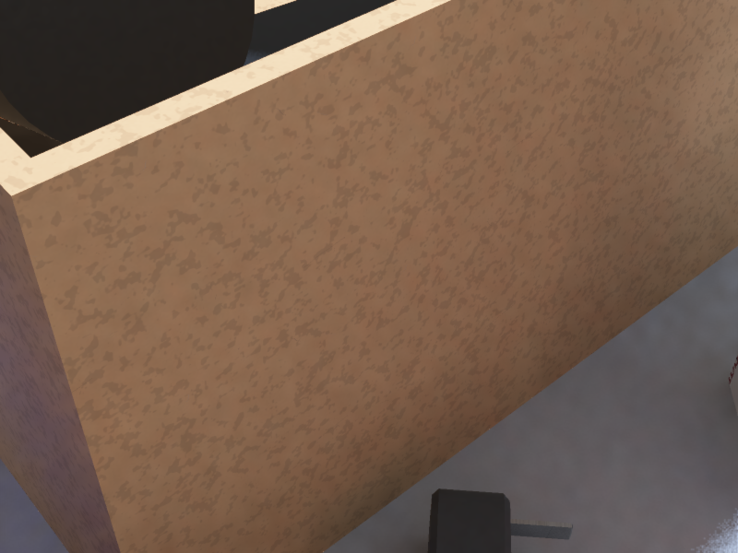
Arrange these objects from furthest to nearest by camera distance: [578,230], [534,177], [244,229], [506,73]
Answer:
[578,230], [534,177], [506,73], [244,229]

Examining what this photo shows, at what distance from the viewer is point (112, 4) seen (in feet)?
0.836

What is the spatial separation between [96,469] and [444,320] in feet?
0.348

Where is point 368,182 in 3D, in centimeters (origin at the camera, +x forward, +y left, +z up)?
(22.5, 0.0, 2.1)

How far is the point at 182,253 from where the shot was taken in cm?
19.8

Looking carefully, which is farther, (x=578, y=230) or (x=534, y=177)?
(x=578, y=230)

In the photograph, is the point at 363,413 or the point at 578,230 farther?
the point at 578,230

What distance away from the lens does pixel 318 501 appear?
0.290 m

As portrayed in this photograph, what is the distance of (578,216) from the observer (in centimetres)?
30.2

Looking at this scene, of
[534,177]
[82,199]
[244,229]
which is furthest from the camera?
[534,177]

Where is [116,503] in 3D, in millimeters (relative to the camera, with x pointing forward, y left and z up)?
(227, 56, -50)

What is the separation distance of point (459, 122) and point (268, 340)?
0.218 ft

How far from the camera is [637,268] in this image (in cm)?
35.4

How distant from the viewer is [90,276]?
0.185 metres

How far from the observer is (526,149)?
10.32 inches

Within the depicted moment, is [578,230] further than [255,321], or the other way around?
[578,230]

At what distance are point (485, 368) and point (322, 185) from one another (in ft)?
0.395

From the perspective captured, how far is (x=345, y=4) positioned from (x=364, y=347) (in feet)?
0.585

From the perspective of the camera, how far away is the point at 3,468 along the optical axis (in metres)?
0.331

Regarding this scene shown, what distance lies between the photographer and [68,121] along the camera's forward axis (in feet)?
0.839

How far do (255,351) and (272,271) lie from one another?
0.072 feet

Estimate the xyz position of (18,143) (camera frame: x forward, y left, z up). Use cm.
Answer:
(39.3, 13.4, 5.1)

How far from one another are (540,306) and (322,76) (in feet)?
0.472
